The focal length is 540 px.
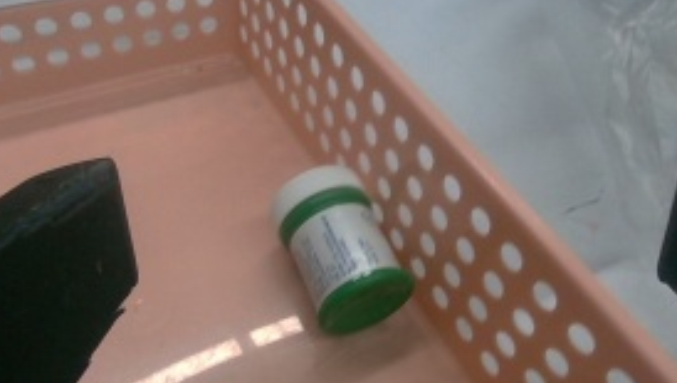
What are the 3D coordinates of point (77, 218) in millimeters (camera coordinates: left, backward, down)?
(34, -72, 4)

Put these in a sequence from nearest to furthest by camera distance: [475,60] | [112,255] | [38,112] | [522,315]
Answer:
[112,255]
[522,315]
[38,112]
[475,60]

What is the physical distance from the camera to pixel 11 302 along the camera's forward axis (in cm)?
6.1

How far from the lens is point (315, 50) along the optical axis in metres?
0.23

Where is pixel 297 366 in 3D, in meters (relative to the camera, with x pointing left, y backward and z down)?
(0.015, -0.199, 0.065)

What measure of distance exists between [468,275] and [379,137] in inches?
2.40

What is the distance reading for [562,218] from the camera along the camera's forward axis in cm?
25.6

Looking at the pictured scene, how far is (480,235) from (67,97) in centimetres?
21.8

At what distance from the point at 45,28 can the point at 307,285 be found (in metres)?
0.17

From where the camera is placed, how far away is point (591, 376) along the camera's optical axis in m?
0.14

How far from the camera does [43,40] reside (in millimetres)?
258

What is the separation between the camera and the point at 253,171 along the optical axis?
258 mm

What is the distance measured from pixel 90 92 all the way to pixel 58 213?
9.22 inches

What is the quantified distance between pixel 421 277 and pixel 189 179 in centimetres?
11.7

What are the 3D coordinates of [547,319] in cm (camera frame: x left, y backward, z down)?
(-6.1, -15.2, 3.8)

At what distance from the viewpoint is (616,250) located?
0.25 m

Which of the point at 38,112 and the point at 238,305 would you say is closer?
the point at 238,305

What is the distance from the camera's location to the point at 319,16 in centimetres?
21.4

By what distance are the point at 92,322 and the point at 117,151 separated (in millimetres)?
201

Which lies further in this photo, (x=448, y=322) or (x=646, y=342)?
(x=448, y=322)

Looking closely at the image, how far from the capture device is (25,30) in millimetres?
252

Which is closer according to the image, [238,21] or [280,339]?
[280,339]

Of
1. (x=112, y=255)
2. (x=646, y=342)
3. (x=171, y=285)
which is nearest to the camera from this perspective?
(x=112, y=255)
